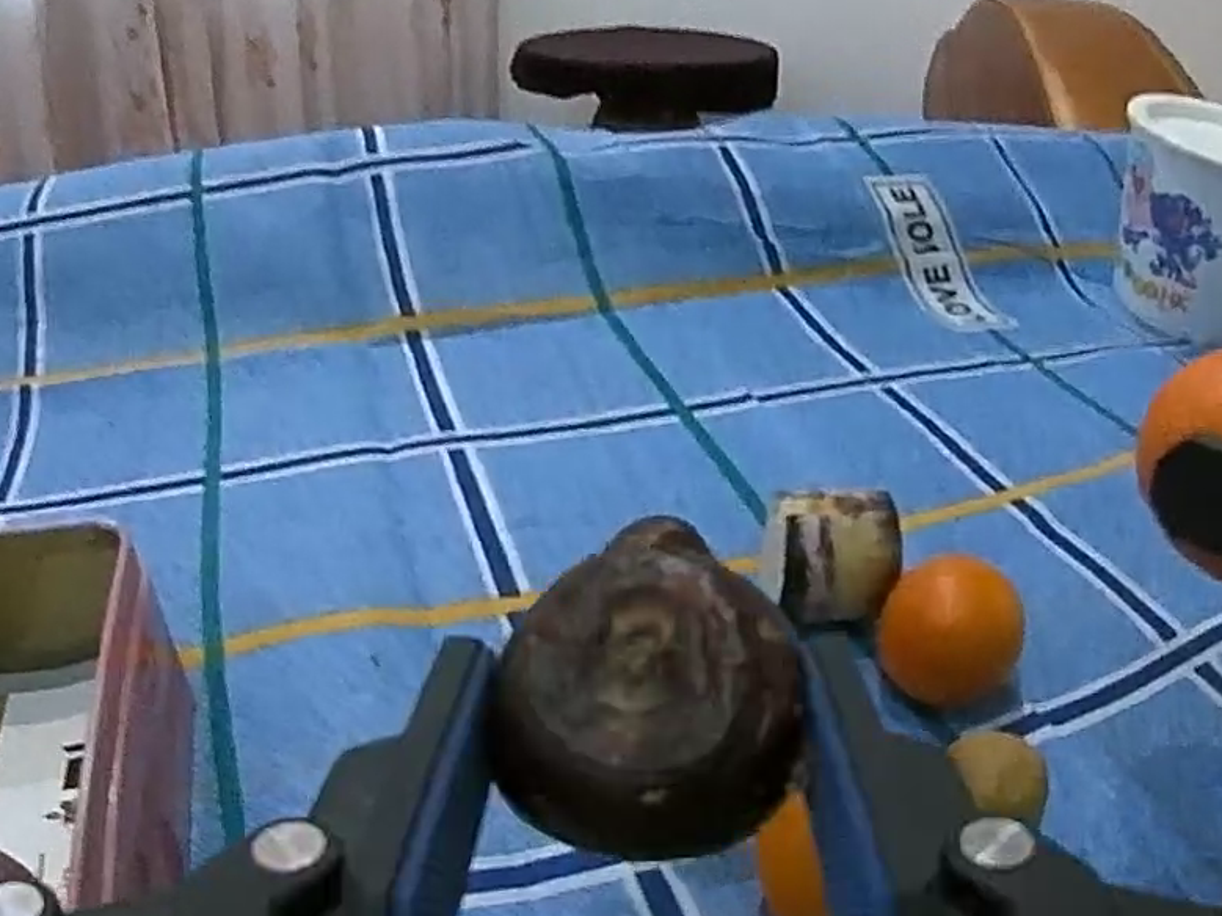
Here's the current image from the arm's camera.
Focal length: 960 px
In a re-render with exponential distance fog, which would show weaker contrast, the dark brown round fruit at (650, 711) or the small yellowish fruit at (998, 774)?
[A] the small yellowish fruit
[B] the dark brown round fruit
A
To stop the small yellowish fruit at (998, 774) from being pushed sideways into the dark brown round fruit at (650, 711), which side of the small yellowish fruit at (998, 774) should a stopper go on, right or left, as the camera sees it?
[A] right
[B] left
B
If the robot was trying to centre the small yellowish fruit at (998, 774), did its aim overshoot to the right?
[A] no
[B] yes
A
